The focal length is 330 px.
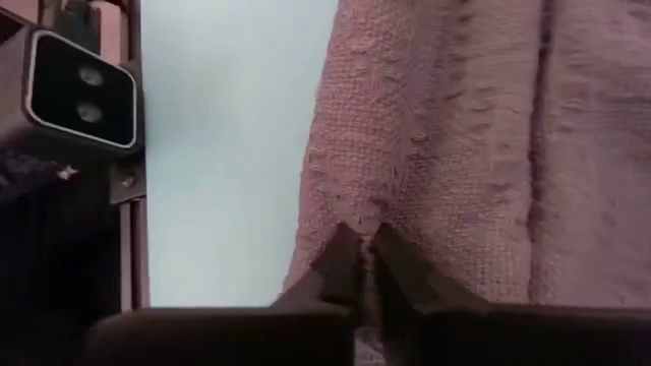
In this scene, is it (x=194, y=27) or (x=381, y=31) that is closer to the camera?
(x=381, y=31)

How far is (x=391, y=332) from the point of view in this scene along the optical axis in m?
0.073

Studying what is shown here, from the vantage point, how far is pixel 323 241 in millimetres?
106

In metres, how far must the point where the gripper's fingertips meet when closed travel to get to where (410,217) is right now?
0.024

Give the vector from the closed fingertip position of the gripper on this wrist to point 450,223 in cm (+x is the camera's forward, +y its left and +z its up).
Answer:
(0.8, -3.4, 0.5)

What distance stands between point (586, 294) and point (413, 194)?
0.066m

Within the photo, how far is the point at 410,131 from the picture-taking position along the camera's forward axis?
122mm

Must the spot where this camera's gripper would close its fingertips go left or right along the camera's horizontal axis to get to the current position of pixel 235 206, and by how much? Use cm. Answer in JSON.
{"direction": "left", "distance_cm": 5.0}

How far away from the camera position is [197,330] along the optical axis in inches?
1.34

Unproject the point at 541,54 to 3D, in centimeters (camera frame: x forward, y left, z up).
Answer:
(12.7, -8.4, 5.1)

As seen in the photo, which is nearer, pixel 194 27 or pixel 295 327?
pixel 295 327

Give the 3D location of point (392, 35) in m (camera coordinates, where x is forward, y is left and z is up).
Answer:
(0.114, -0.023, 0.052)

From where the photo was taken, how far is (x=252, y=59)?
0.153 metres

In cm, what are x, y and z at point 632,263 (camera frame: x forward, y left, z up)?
(11.2, -10.5, -2.7)

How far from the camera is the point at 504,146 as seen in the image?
119mm

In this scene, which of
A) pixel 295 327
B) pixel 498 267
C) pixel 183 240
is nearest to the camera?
pixel 295 327

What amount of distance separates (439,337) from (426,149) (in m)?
0.088

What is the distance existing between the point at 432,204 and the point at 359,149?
0.114 ft

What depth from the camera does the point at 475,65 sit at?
0.417 ft

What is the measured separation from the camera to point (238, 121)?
149 millimetres

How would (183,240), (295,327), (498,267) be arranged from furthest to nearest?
(183,240), (498,267), (295,327)

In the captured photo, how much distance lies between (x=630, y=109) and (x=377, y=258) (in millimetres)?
110

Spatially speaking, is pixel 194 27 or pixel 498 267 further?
pixel 194 27

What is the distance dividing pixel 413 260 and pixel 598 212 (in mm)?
86

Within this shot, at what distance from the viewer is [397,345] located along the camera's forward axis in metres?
0.069

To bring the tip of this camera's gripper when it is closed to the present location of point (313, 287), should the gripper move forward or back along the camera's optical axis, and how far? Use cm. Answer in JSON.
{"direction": "back", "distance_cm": 4.4}
